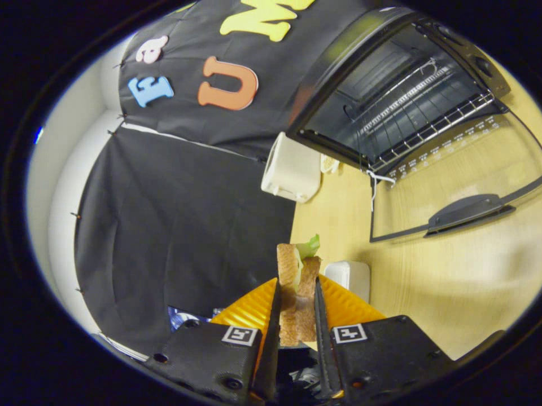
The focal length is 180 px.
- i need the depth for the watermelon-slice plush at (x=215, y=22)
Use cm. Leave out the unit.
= not in view
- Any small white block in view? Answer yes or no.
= yes
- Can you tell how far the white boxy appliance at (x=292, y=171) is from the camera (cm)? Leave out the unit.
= 48.9
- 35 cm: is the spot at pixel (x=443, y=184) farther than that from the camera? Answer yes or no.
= no
